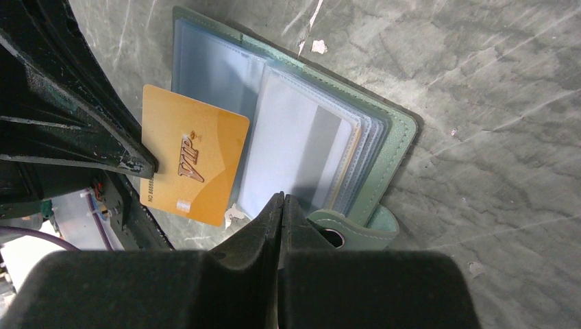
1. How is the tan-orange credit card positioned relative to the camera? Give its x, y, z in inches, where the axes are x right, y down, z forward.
(-2.3, 0.1, 6.6)
